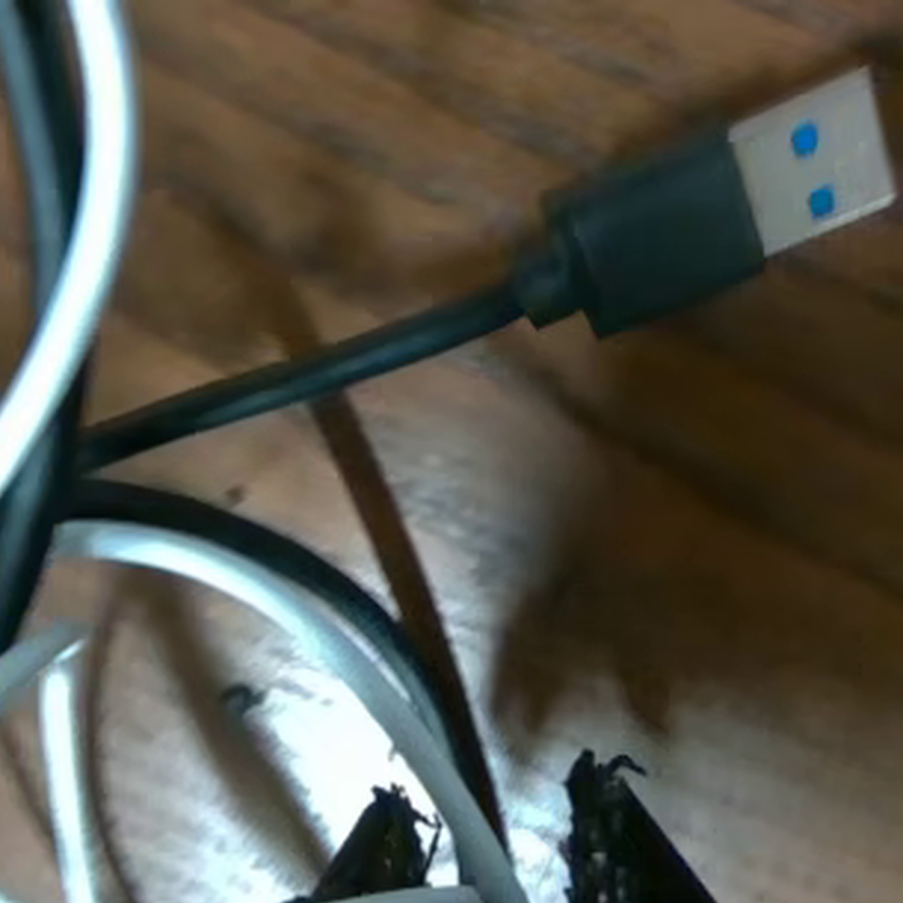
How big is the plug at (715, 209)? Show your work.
Physical span ~ 4.0 cm
Edges: (515, 291), (883, 142)
Span in the image = sqrt((883 - 515)**2 + (291 - 142)**2) = 397 px
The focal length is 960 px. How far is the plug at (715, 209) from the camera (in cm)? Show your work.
Distance from the camera = focal length * physical span / span in the image = 960 * 4.0 / 397 = 9.7 cm
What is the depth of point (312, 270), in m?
0.11
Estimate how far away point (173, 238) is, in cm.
11.4
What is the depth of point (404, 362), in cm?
10.9
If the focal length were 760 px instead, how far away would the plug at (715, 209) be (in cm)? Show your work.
Distance from the camera = focal length * physical span / span in the image = 760 * 4.0 / 397 = 7.7 cm
